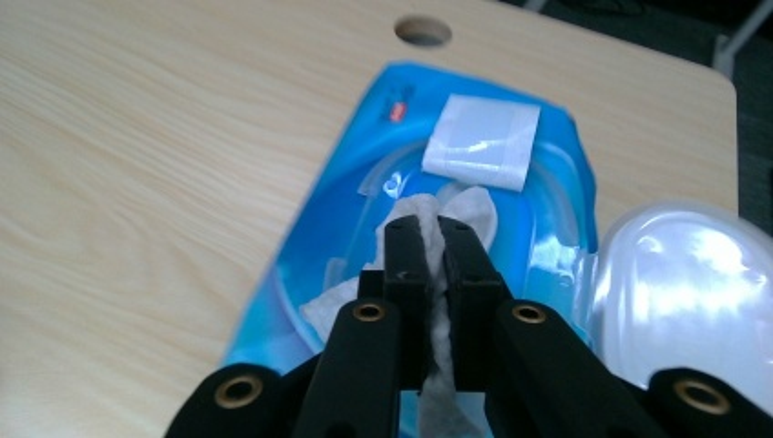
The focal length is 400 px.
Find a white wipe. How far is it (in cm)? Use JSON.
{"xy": [482, 141], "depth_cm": 15.6}
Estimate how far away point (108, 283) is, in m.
0.191
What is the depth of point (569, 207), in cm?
15.0
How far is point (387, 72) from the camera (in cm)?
18.8
